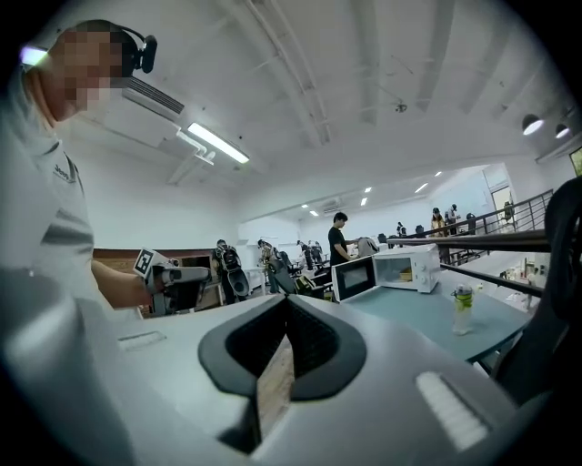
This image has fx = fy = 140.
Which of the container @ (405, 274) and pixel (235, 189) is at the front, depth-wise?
The container @ (405, 274) is nearer.
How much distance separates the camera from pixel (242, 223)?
Close to 4.43 m.
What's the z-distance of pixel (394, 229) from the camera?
Roughly 5.49 m.
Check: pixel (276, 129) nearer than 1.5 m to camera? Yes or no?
No
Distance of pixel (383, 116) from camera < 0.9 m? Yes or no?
No
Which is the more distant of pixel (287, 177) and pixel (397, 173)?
Probably pixel (287, 177).
